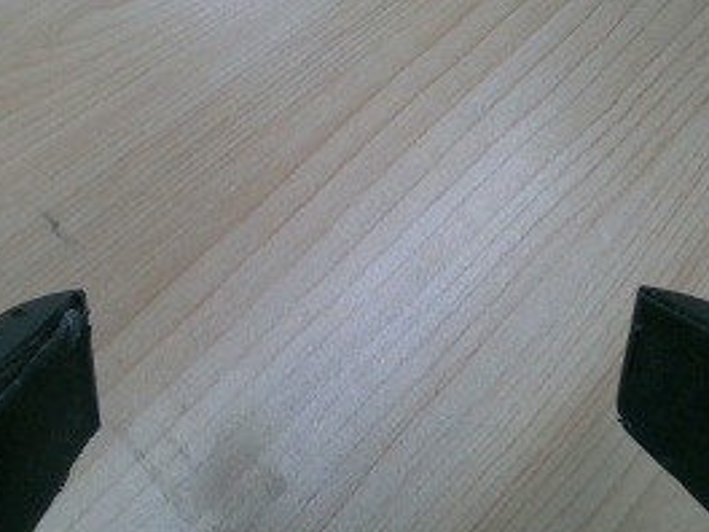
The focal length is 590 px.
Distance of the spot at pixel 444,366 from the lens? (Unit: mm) Estimated at 161 mm.
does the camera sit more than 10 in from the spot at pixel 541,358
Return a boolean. false
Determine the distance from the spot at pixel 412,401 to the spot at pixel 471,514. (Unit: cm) Estimated: 3.1 cm.
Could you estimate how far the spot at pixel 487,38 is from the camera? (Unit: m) 0.208 m.
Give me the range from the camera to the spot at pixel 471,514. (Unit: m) It's roughly 0.146 m from the lens.
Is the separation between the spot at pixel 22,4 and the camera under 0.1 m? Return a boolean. false
